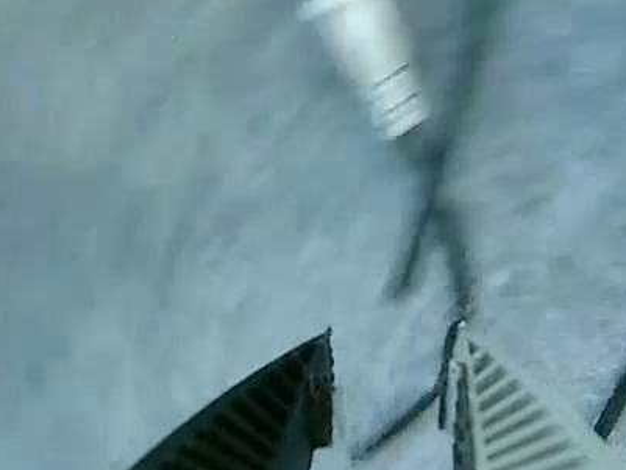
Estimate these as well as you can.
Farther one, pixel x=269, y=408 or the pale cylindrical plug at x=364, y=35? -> The pale cylindrical plug at x=364, y=35 is the farther one.
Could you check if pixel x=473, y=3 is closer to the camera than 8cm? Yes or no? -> No
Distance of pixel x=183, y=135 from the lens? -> 20cm.
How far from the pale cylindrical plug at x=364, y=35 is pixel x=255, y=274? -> It's about 8cm.
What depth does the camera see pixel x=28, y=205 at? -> 21cm or so.
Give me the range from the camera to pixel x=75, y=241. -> About 22cm from the camera.
